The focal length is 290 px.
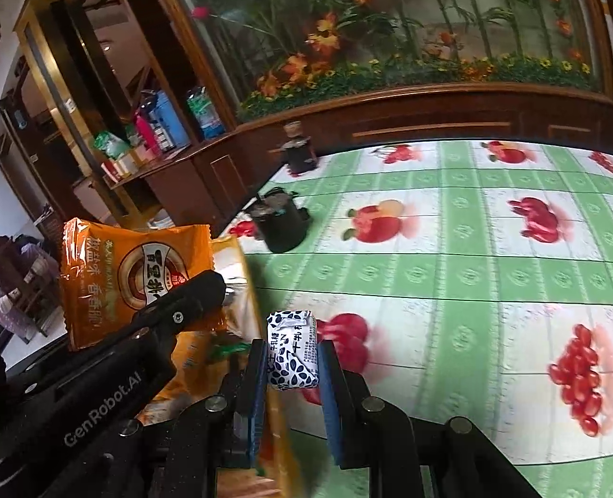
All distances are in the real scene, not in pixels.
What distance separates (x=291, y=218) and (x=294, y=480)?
0.903 ft

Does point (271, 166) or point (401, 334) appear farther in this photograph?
point (271, 166)

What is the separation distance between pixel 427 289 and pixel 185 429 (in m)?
0.237

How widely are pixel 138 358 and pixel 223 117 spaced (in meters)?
1.429

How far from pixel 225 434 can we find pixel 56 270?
3.648 metres

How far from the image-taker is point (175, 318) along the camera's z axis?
116 millimetres

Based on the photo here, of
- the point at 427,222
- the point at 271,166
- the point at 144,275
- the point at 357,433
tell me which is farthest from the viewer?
the point at 271,166

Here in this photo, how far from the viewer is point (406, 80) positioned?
3.245 feet

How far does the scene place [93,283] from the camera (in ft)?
0.363

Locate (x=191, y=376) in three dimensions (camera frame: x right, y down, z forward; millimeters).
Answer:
(-85, 94, 190)

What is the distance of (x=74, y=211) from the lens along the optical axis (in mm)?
2756

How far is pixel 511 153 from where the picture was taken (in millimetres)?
378

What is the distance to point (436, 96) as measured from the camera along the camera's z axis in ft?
3.081

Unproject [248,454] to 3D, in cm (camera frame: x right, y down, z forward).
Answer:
(-1.4, 5.3, 6.1)

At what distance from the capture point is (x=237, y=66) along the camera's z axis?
1.164 meters

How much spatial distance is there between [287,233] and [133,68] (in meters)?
2.054

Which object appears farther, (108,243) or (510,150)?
(510,150)

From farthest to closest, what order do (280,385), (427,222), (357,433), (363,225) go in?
1. (363,225)
2. (427,222)
3. (280,385)
4. (357,433)

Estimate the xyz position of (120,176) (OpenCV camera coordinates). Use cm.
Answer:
(-121.1, -50.5, 160.7)

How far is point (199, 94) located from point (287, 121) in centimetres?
48.8

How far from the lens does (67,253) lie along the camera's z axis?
107 millimetres

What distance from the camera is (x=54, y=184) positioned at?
2488mm

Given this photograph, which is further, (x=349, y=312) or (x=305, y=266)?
(x=305, y=266)
